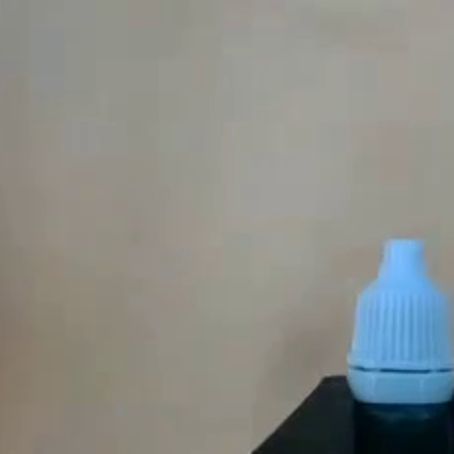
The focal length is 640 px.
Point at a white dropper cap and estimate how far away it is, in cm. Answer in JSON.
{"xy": [400, 361], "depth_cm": 9.3}
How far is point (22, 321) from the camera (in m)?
0.20
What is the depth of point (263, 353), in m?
0.18
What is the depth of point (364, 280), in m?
0.18
